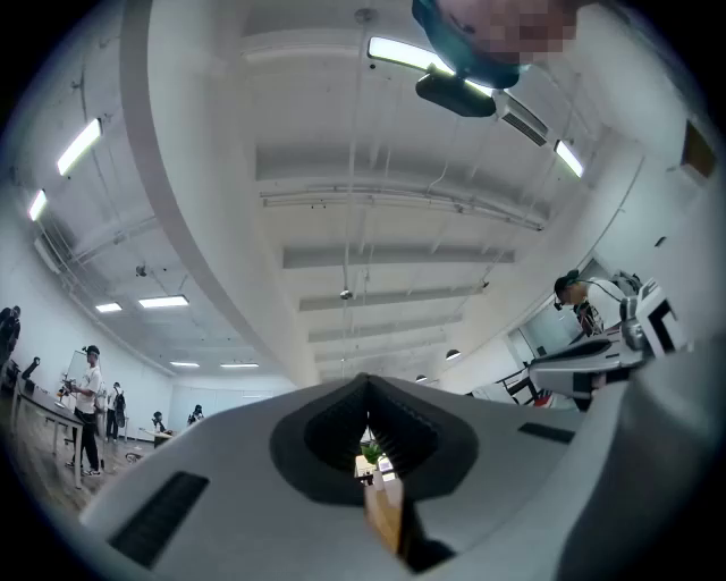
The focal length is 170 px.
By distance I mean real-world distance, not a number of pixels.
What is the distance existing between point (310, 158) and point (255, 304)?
1.824 m

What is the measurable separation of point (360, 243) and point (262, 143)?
202.3 cm

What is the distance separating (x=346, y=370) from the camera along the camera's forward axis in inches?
290.59

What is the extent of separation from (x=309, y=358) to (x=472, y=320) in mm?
6172

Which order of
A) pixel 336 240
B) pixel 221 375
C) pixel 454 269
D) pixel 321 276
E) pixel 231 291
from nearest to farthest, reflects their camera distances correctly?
pixel 231 291
pixel 336 240
pixel 321 276
pixel 454 269
pixel 221 375

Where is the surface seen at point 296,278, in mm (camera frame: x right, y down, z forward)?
(-1319, -239, 3227)

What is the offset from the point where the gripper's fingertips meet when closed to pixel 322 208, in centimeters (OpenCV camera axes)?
(-54.3, -113.1, 196.4)

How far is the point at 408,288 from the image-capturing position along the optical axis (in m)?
4.229

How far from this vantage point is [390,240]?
297.3 centimetres

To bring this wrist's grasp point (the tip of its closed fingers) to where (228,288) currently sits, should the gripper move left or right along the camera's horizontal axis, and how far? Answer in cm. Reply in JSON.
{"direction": "left", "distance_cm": 112.2}

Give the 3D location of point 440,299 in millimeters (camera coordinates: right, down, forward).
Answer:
(2199, 238, 4655)

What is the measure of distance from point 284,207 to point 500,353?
7.719m

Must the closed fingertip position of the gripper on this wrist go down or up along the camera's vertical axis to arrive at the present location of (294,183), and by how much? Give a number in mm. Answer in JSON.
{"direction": "up", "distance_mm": 1326}

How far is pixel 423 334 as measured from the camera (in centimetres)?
629.1

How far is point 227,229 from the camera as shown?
3.820 feet

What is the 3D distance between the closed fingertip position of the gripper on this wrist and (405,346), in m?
6.954

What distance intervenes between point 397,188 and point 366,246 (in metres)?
1.151

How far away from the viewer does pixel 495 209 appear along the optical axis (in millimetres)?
2451

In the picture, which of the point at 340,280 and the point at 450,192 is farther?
the point at 340,280

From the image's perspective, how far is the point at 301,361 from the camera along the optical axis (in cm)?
402.2

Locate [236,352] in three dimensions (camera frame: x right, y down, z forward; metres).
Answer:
(-4.384, 2.128, 4.924)

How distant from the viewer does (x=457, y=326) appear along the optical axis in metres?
6.459

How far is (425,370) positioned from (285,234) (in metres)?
8.846

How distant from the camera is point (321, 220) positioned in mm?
2405

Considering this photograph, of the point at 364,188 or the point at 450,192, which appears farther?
the point at 450,192

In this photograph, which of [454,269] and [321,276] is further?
[454,269]

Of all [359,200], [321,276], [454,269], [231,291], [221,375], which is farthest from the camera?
[221,375]
